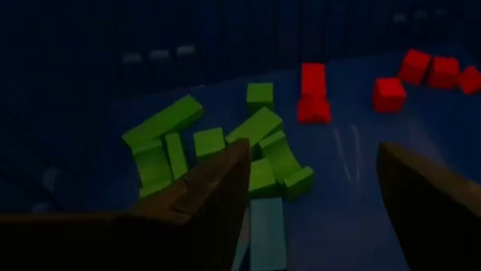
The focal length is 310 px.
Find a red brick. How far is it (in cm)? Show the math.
Pixel: (444, 75)
Edge pixels: (442, 88), (445, 57)
Apparent span = √((445 − 442)² + (88 − 57)²) = 31 px
Actual span ≈ 4.2 cm
Depth = focal length × actual span / apparent span = 310 × 4.2 / 31 = 42.0 cm
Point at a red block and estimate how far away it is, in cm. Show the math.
Pixel: (389, 90)
Edge pixels: (389, 77), (389, 112)
Apparent span = 112 − 77 = 35 px
Actual span ≈ 4.3 cm
Depth = focal length × actual span / apparent span = 310 × 4.3 / 35 = 38.1 cm
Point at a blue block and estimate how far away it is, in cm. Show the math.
Pixel: (268, 237)
Edge pixels: (250, 234), (284, 234)
Apparent span = 284 − 250 = 34 px
Actual span ≈ 2.8 cm
Depth = focal length × actual span / apparent span = 310 × 2.8 / 34 = 25.5 cm
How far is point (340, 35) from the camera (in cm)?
41.3
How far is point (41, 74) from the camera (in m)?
0.272
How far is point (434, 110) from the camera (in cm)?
38.5
